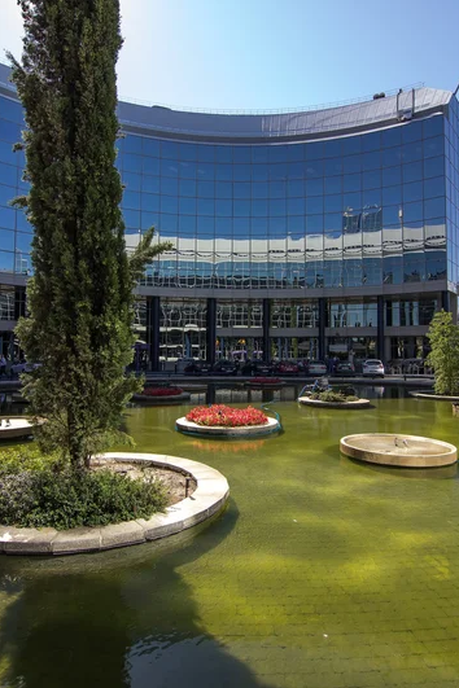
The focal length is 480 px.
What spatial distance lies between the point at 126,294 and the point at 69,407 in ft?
6.21

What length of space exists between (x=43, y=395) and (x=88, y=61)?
4918 millimetres

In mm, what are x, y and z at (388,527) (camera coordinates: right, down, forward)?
(2252, 2607, 6832)

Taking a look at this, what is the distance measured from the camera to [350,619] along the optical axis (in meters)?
4.52

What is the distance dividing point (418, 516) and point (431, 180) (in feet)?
150

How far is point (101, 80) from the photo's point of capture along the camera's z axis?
7.06 metres

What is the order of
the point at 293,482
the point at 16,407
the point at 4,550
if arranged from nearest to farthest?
the point at 4,550 < the point at 293,482 < the point at 16,407

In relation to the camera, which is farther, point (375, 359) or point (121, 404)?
point (375, 359)

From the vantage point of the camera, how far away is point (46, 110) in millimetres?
6935

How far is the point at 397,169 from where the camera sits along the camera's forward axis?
157ft

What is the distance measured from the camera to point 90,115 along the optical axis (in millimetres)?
6949

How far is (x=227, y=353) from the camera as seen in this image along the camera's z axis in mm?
56002

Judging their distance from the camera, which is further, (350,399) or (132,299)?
(350,399)

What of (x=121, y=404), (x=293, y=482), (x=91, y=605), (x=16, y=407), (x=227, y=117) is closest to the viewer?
(x=91, y=605)

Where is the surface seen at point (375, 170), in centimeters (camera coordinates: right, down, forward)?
(1512, -1802, 4930)

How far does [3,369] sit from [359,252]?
3561 cm

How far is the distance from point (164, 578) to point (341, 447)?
7212mm

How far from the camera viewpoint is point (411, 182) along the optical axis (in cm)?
4715

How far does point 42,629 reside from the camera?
14.1 feet

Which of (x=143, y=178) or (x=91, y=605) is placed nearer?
(x=91, y=605)

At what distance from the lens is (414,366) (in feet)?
152

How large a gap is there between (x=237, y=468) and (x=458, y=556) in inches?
202

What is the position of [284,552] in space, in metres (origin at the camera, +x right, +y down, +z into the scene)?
(0.69, 2.59, 6.00)
